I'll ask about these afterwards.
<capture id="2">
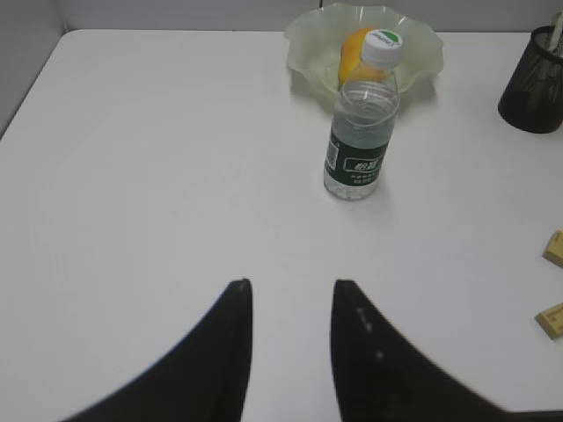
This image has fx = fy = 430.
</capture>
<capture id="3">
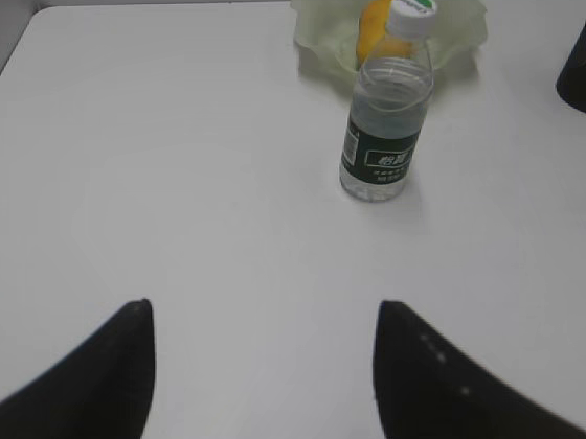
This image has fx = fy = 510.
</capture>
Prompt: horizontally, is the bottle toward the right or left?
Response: Right.

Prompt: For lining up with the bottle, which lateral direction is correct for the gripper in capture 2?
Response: Right.

